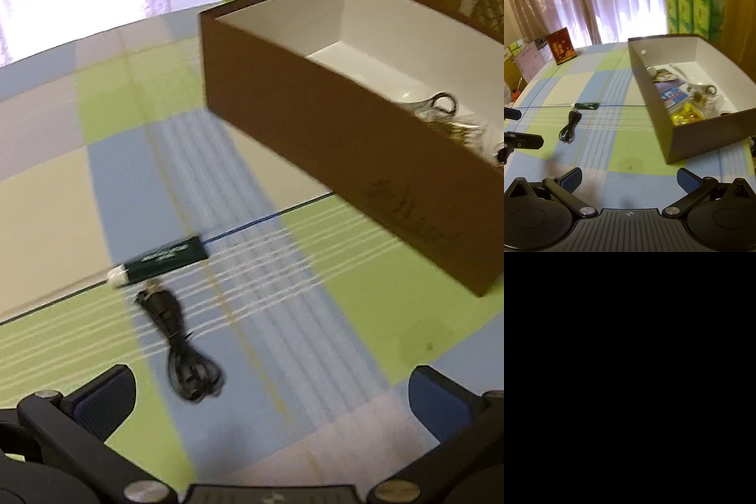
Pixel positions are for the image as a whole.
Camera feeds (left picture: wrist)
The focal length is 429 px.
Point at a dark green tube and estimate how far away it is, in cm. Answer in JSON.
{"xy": [166, 259], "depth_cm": 33.0}
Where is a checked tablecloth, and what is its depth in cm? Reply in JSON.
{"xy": [11, 222], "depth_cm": 35.3}
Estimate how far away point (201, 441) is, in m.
0.260
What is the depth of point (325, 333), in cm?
30.7
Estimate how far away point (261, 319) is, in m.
0.313
